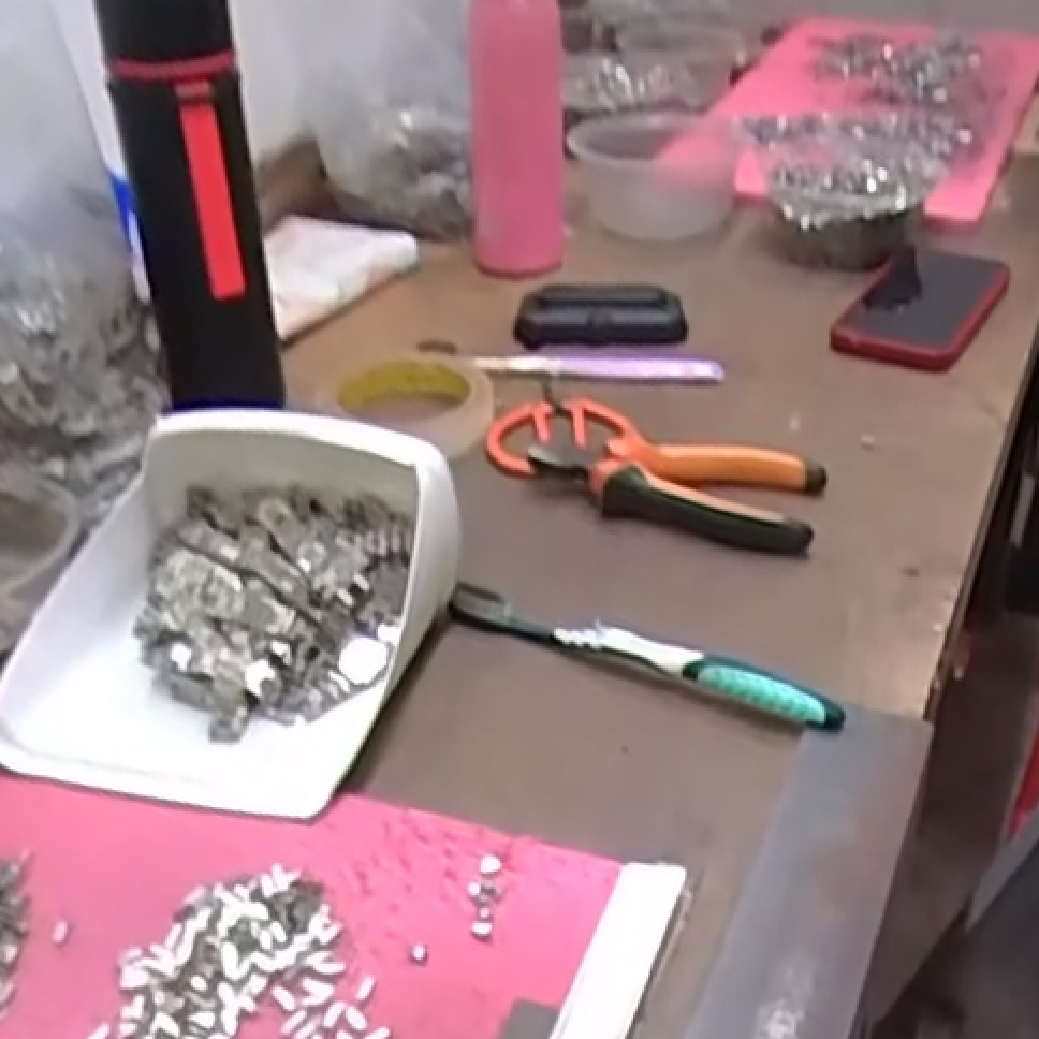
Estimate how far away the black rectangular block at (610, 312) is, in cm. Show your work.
Opposite edges: (514, 317), (685, 311)
True size ≈ 10.9 cm
Size in the image = √((685 − 514)² + (317 − 311)²) = 171 px
Focal length ≈ 1380 px
Distance from the camera = focal length × true size / size in the image = 1380 × 10.9 / 171 = 88.0 cm
